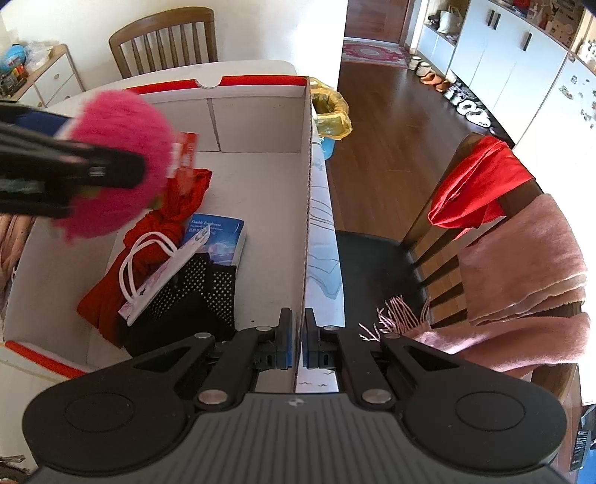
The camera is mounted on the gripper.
Can you tell if the point at (x=465, y=353) is more than 80 cm away from the camera? Answer in JSON.
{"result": false}

Determine whether the point at (x=418, y=145) is positioned at a distance of less than 200 cm from the camera. Answer in JSON.
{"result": true}

When you look at this picture and think about how far things are from the camera, which would you say is nearer, the point at (x=377, y=372) or the point at (x=242, y=468)? Answer in JSON.
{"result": "point at (x=242, y=468)"}

What's the camera's distance to the point at (x=276, y=133) (cm)? Answer in JSON.
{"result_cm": 28.7}

Determine whether the point at (x=191, y=299) is positioned farther from the camera than the point at (x=276, y=130). Answer in JSON.
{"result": false}

What's the as-the-crow-flies distance from the point at (x=377, y=372) to the point at (x=465, y=353) (cm)? Answer in JSON.
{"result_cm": 37.5}

